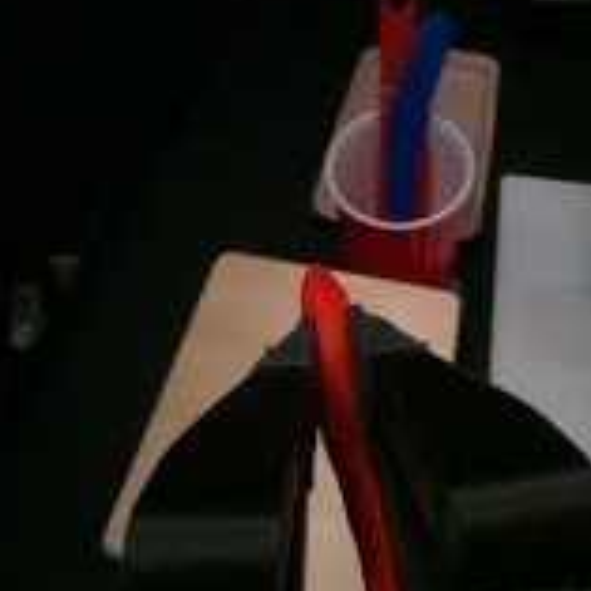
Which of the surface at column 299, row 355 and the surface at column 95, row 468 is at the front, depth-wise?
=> surface at column 299, row 355
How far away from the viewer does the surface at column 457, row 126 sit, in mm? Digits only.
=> 523
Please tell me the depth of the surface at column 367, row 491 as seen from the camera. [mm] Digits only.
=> 128
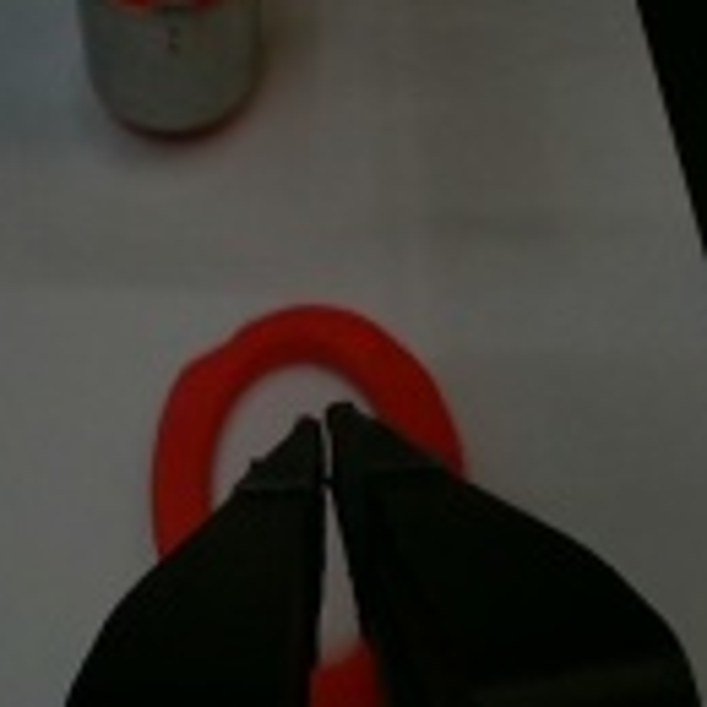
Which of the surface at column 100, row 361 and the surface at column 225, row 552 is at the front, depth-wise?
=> surface at column 225, row 552
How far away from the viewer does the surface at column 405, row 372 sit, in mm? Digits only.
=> 222
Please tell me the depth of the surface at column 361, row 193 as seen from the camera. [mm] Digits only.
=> 253
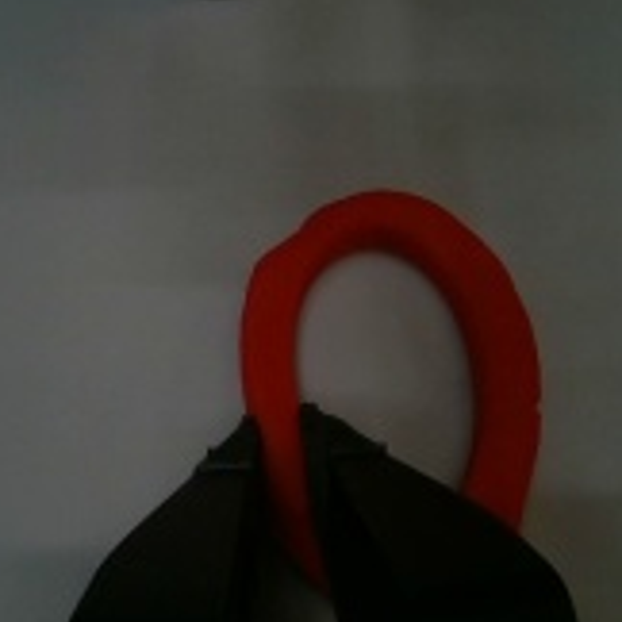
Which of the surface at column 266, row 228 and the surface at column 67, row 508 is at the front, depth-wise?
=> surface at column 67, row 508
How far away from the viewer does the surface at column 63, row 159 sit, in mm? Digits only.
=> 162
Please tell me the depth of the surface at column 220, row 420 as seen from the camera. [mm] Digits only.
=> 147
